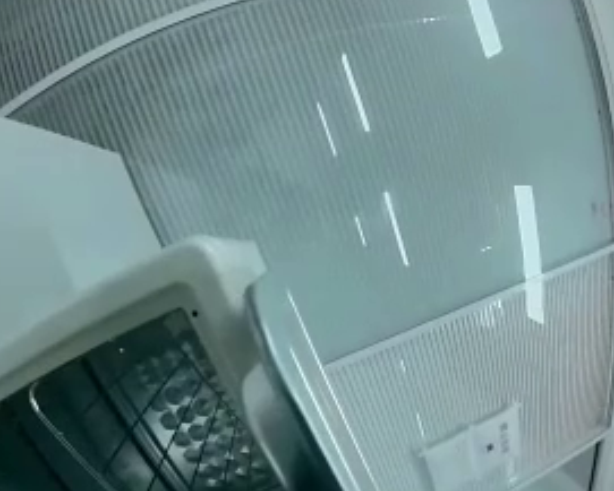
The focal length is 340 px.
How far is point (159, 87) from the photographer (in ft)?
2.913

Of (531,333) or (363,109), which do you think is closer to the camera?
(363,109)

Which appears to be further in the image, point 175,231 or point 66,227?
point 175,231

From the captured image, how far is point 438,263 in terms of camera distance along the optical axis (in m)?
1.012

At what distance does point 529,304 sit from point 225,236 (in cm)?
104.8

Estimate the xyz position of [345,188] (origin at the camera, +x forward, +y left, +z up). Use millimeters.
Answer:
(961, -104, 158)

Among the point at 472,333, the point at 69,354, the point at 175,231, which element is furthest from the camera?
the point at 472,333

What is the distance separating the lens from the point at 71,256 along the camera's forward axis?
487 millimetres

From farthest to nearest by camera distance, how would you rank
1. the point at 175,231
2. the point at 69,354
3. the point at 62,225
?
the point at 175,231
the point at 62,225
the point at 69,354

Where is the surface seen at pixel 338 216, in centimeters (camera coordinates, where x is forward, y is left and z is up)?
(96.6, -8.7, 8.3)

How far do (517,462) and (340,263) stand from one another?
4.140ft

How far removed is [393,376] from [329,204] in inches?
23.03

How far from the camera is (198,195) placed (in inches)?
36.30

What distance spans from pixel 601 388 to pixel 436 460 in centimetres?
94.5

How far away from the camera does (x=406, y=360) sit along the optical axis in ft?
3.377

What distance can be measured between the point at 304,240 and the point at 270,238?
9.3 cm

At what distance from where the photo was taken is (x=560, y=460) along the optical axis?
3.909ft

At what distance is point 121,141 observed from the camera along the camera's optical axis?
2.920 ft

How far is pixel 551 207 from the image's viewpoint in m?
1.046

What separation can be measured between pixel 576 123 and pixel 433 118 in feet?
1.943

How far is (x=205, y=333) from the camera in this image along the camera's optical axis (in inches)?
6.45

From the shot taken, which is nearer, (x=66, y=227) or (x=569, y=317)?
(x=66, y=227)

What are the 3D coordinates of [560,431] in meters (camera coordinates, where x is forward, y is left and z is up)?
(1.171, -1.196, -0.822)
